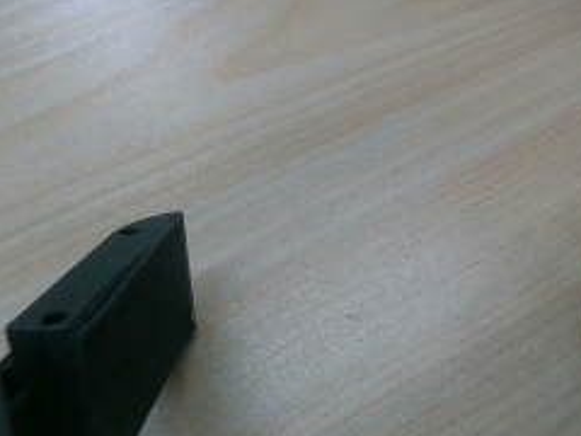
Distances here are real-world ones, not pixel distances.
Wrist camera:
distance from point (301, 85) to point (410, 417) is roughly 8.0cm
Weighing point (332, 85) against point (410, 417) for camera distance, the nearer is point (410, 417).
In terms of distance to the camera, between point (451, 313) and point (301, 85) the larger belongs to point (301, 85).
Point (216, 299) lies at roughly 10.7cm from the camera.
The range from the camera to point (10, 211) is 12.1cm.
From where the picture was taken, point (463, 379) is about 9.5cm away.
From point (451, 313) to point (10, 211) it is 9.6cm.
